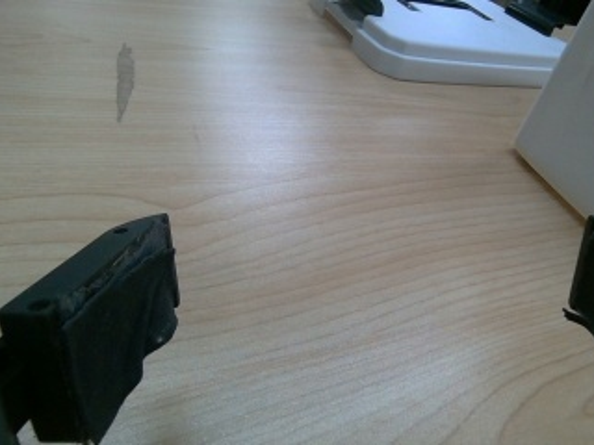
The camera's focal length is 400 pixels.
**checking depth order, the surface at (442, 249) or the lid at (448, 47) nearer the camera?**
the surface at (442, 249)

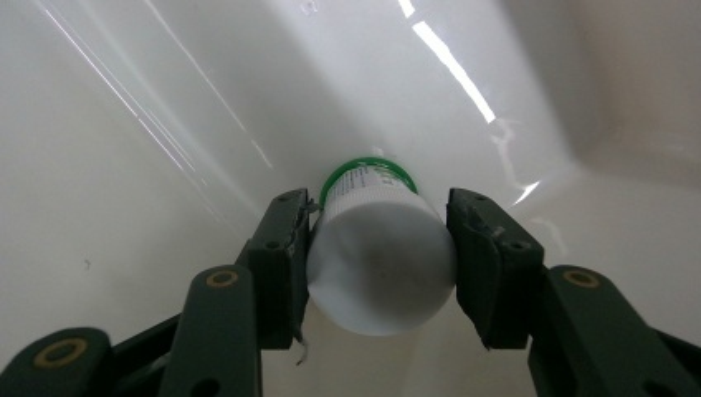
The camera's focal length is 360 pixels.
**checking depth order, the white bottle at (376, 252) or the surface at (141, 288) nearer the camera?**
the white bottle at (376, 252)

